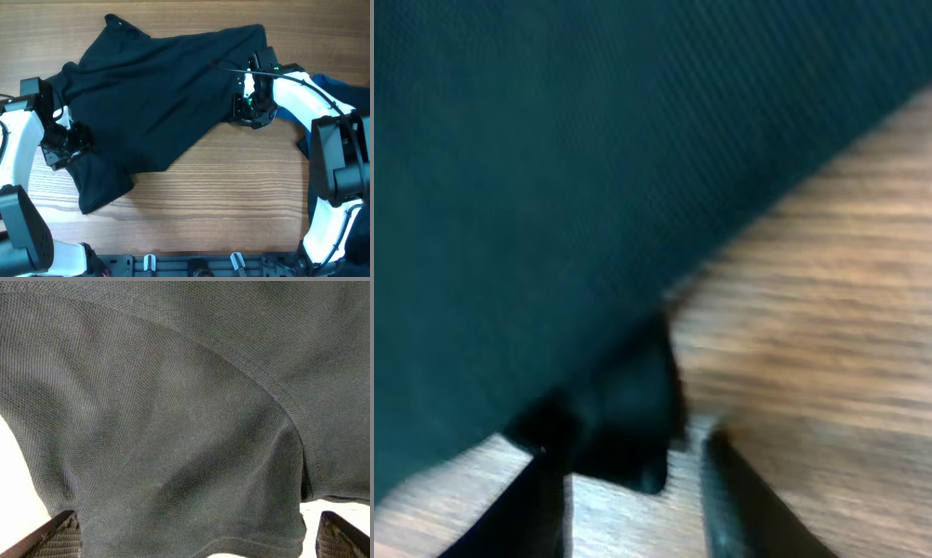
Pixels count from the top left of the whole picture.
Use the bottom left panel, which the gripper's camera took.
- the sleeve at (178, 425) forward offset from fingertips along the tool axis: 6.9 cm
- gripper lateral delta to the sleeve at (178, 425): Left 0.9 cm
